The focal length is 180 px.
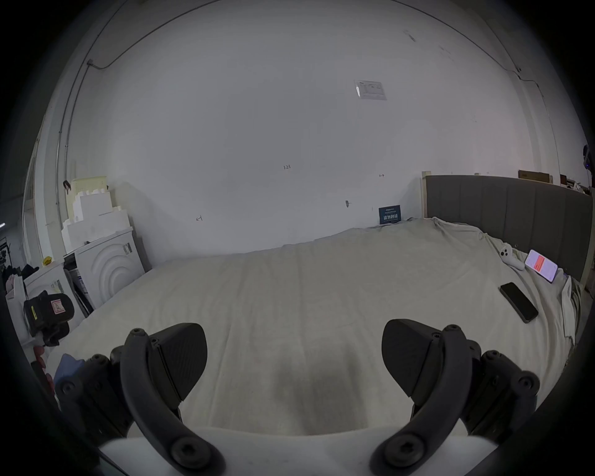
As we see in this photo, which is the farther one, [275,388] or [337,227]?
[337,227]

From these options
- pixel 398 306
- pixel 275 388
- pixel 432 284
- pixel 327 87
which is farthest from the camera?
pixel 327 87

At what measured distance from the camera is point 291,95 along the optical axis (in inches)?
34.62

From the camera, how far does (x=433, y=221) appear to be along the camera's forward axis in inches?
33.72

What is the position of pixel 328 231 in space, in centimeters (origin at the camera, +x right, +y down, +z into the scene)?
(20.0, -4.7, 112.0)

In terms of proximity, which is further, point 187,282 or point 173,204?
point 173,204

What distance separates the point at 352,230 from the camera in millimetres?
1074

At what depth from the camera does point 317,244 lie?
93.4 centimetres

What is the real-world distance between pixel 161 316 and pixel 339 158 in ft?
3.90

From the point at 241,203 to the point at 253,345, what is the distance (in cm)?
88.2

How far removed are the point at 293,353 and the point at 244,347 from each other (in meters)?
0.11

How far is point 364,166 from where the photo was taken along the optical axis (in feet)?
3.35

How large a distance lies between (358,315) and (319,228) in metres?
0.77

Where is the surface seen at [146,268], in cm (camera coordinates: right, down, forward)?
(-125.9, 24.7, 110.6)

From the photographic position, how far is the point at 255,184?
1025 millimetres

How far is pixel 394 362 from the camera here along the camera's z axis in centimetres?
7.0

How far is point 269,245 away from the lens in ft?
3.69

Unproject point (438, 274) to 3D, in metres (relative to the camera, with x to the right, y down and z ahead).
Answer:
(0.443, 0.113, 0.433)

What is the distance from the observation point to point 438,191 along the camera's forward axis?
847 mm

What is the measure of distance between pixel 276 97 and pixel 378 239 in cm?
104.2

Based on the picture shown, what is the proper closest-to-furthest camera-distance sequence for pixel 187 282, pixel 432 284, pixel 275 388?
pixel 275 388, pixel 432 284, pixel 187 282

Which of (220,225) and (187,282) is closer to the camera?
(187,282)

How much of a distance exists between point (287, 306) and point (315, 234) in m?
0.70
